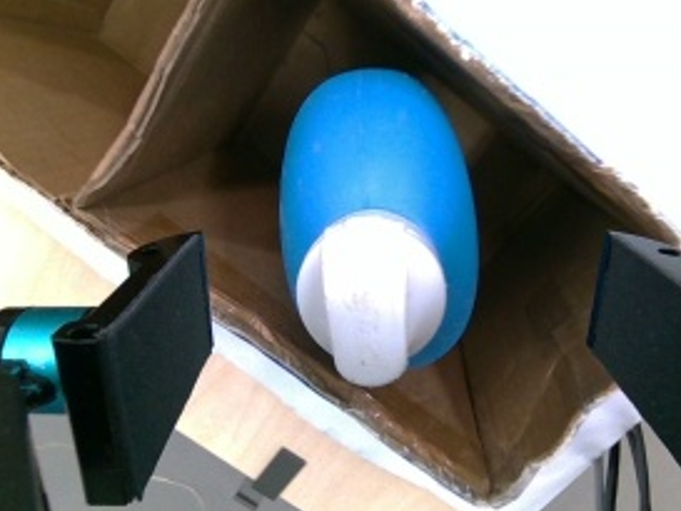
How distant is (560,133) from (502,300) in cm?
13.6

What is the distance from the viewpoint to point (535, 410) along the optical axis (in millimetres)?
176

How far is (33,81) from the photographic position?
0.671ft

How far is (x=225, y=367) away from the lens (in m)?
0.36

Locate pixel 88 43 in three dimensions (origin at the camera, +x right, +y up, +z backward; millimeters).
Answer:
(-129, 109, -280)

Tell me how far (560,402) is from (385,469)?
0.22 metres

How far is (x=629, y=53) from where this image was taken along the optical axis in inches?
10.57

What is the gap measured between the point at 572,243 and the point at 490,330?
5.2 centimetres

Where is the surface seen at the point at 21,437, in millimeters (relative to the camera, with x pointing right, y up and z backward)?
(-34, -19, -58)

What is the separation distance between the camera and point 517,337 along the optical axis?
217 mm

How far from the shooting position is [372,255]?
0.388 feet

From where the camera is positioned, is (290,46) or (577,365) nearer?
(577,365)

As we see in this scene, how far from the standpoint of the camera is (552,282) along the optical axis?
0.719 feet

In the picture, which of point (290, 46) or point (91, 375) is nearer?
point (91, 375)

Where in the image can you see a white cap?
[382,223]

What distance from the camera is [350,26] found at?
28.0cm

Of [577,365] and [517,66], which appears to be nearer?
[577,365]

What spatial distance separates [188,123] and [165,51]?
5.4cm
